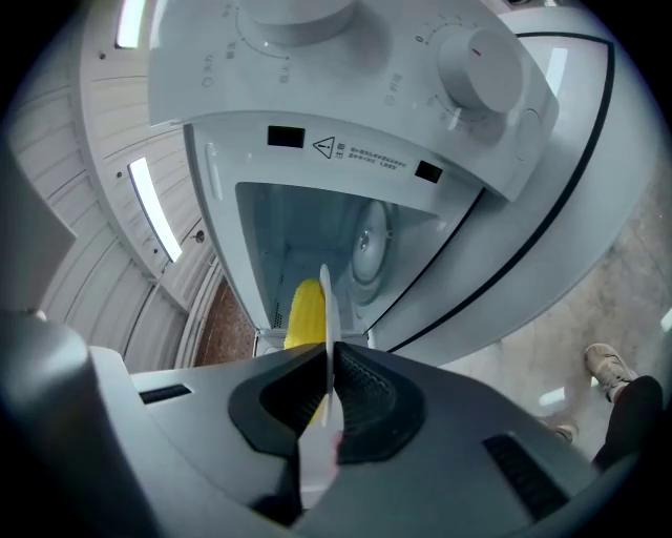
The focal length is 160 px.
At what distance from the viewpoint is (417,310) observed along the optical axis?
212 millimetres

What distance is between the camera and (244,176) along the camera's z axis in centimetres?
9.8

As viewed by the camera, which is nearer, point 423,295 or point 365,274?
point 423,295

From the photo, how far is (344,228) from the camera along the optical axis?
1.425 ft

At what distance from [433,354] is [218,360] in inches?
112.83

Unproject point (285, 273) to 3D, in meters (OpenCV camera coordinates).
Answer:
(-0.131, 0.018, 0.406)

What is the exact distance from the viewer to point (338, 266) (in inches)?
17.66

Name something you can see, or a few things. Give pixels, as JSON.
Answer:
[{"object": "corn", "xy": [306, 310]}, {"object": "plate", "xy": [326, 306]}]

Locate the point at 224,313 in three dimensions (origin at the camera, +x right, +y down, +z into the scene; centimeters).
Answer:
(-191.7, 80.9, 235.9)

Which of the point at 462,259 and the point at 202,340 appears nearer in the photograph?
the point at 462,259

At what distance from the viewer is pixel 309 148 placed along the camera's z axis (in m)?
0.090

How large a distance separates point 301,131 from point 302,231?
0.367m

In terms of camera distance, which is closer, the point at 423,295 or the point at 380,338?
the point at 423,295

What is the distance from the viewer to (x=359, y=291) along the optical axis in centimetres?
32.6

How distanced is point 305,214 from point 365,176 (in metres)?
0.321

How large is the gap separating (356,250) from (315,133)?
0.965ft

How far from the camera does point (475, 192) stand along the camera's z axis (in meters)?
0.113

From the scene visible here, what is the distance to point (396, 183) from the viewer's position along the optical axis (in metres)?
0.111
